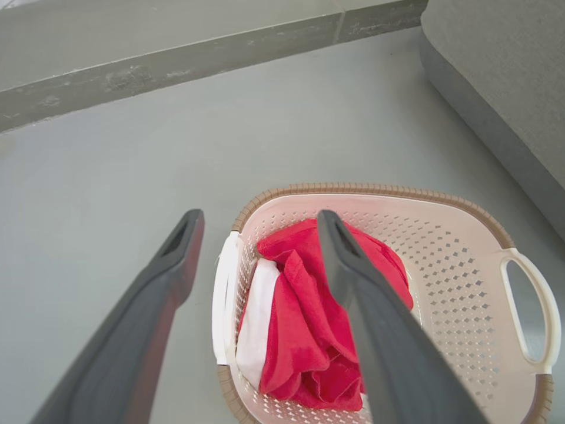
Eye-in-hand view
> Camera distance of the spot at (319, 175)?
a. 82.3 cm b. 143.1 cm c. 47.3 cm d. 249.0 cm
c. 47.3 cm
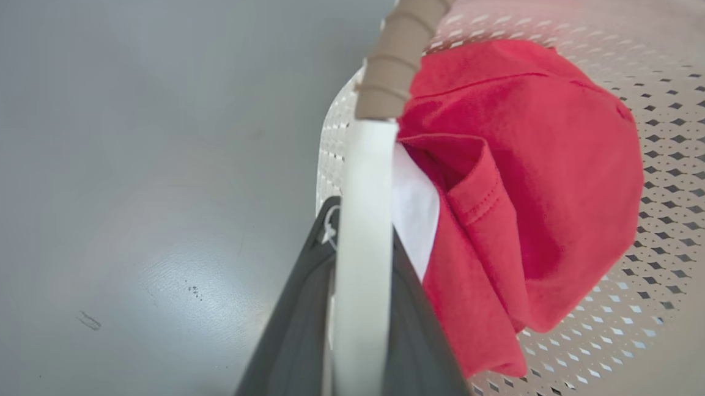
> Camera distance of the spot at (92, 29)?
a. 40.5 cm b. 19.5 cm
b. 19.5 cm
